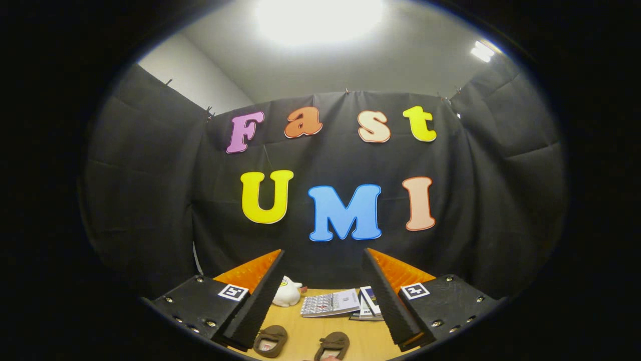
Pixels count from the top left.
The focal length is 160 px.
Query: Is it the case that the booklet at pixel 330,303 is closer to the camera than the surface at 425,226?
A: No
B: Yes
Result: B
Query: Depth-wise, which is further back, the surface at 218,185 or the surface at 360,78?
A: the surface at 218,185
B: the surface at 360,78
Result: B
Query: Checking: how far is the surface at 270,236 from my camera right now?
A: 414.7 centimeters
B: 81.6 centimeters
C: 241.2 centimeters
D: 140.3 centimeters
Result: B
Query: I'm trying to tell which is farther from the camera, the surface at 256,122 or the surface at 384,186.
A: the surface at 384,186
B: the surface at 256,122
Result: B
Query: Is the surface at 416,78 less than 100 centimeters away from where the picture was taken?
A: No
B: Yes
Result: A
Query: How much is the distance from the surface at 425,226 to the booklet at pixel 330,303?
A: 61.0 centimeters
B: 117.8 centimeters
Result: A
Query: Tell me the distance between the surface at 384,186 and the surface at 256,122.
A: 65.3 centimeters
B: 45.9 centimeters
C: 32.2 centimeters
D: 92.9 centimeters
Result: D
